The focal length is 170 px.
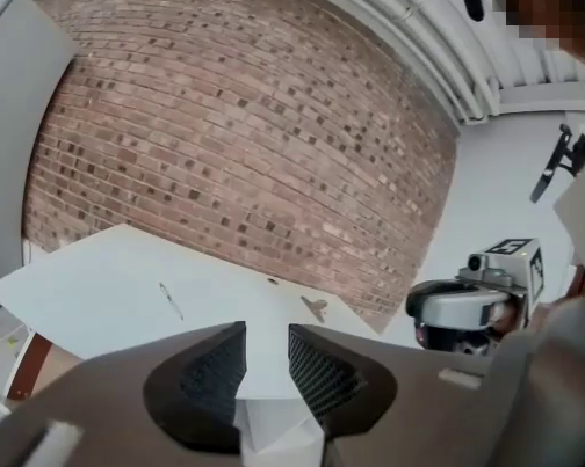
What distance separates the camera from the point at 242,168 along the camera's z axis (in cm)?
73.1

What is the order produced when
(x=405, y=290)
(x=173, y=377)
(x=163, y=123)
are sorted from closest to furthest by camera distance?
(x=173, y=377) < (x=163, y=123) < (x=405, y=290)

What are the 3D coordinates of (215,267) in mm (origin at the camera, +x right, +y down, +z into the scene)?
(-315, 139, 668)

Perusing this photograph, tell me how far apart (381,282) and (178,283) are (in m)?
1.249

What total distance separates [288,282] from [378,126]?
1.043 metres

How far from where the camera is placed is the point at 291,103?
74.2 cm

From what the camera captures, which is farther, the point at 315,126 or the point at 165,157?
the point at 315,126

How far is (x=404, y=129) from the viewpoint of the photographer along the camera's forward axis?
100.4 cm

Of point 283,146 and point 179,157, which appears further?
point 283,146

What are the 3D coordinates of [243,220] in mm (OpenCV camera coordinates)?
(-225, -60, 781)

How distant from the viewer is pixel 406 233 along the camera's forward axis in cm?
118.2

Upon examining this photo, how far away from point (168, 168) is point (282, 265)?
714 millimetres

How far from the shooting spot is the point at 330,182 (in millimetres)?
892

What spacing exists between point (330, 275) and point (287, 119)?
33.69 inches

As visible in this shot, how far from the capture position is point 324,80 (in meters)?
0.768

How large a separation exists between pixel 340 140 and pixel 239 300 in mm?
889

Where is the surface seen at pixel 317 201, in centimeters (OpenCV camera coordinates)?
(12.7, -16.4, 88.7)

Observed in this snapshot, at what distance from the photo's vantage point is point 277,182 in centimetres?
79.9

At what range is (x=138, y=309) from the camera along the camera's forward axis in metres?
0.270

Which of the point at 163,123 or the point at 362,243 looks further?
the point at 362,243

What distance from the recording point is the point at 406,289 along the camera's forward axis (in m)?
1.345

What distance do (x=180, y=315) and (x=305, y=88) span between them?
106.4cm

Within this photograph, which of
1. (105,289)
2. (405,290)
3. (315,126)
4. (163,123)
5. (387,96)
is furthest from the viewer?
(405,290)
